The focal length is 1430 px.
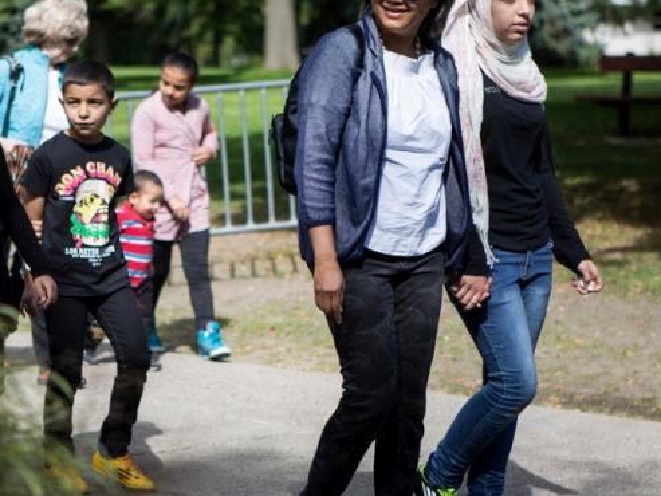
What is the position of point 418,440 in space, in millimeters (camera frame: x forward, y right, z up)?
(4479, 275, -600)

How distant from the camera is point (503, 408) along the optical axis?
4837mm

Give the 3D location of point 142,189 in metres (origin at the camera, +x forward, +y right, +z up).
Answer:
(6.33, -0.83, 0.26)

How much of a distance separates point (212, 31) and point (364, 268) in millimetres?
54057

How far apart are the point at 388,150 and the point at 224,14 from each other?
5169 cm

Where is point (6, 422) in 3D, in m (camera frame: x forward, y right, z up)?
(2.75, -0.63, -0.34)

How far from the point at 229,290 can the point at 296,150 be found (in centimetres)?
680

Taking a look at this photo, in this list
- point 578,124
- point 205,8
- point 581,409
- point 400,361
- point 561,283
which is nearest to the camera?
point 400,361

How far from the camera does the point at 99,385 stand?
756 cm

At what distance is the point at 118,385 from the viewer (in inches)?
220

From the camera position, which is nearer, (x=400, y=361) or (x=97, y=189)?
(x=400, y=361)

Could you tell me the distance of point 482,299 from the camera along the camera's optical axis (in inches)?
184

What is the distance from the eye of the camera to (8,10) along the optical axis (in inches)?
1506

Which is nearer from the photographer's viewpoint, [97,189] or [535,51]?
[97,189]

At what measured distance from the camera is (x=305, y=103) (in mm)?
4284

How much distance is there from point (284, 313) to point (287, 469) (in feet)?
13.5

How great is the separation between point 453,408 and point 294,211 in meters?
6.63

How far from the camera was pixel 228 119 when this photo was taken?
26.3 m

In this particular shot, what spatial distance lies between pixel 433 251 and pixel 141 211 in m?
2.16

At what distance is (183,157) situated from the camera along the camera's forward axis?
8573 mm

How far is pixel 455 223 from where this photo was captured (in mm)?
4516

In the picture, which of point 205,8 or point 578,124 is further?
point 205,8

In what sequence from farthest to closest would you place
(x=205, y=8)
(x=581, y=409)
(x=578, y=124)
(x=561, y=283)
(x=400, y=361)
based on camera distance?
1. (x=205, y=8)
2. (x=578, y=124)
3. (x=561, y=283)
4. (x=581, y=409)
5. (x=400, y=361)
